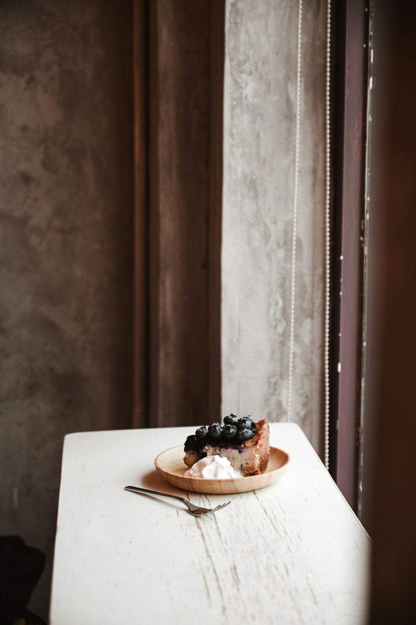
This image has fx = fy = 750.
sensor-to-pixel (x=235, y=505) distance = 97.2 centimetres
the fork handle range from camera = 99.8 centimetres
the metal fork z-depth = 97.5 centimetres
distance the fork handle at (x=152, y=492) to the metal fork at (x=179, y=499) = 4.3 centimetres
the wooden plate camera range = 98.4 centimetres
